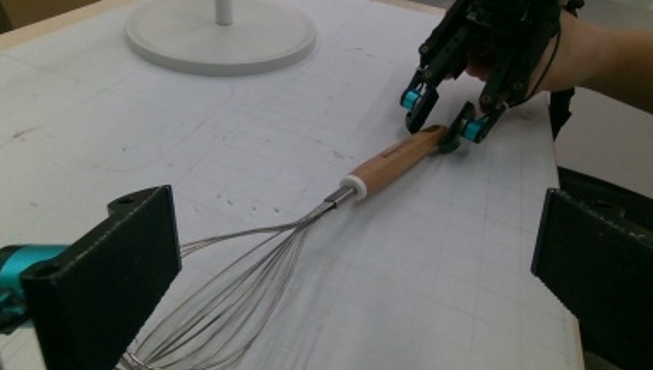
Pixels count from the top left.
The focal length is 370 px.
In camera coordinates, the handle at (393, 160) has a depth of 0.260 m.
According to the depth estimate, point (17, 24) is 1.381 m from the camera.
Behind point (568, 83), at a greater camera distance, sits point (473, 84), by 0.082 m.
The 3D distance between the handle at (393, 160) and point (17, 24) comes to 1.764 m.
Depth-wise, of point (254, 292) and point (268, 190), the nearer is point (254, 292).
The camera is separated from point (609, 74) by 0.337 m.
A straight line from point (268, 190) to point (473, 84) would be 0.279 m long.
